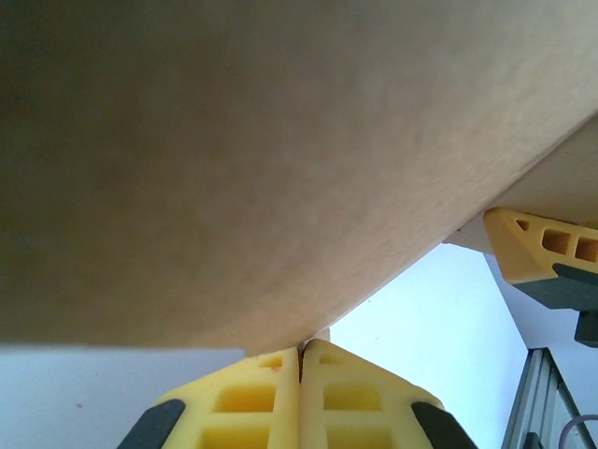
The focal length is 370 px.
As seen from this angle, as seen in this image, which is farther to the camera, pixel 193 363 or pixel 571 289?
pixel 193 363

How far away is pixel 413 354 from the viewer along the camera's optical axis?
0.37 meters

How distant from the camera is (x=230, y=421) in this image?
0.06 meters

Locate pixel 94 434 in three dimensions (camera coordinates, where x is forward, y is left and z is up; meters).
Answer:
(0.164, 0.091, -0.095)

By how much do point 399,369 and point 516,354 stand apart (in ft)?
1.15

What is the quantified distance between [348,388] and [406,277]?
1.195 ft

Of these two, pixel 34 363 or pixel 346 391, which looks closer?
pixel 346 391

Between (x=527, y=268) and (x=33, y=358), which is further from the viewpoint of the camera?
(x=527, y=268)

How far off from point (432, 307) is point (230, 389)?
0.41 metres

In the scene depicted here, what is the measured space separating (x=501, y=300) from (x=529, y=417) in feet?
0.58

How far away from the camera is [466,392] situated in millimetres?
420

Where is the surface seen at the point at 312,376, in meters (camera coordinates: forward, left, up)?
(0.072, -0.003, -0.030)

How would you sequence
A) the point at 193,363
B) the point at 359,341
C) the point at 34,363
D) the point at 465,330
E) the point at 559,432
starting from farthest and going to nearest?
the point at 559,432 > the point at 465,330 > the point at 359,341 > the point at 193,363 > the point at 34,363

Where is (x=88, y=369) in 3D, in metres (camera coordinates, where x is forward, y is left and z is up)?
(0.170, 0.097, -0.068)

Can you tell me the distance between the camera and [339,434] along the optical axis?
0.06 meters

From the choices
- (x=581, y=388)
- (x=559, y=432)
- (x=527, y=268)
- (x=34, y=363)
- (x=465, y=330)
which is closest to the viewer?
(x=34, y=363)

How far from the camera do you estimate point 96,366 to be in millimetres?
173

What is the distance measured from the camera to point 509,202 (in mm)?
182

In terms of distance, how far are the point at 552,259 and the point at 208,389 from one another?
17.1 cm

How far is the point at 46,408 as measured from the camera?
15.5 centimetres

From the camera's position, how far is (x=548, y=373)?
0.65 m

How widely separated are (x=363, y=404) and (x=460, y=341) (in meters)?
0.44

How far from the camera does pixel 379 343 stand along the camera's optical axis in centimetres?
33.7
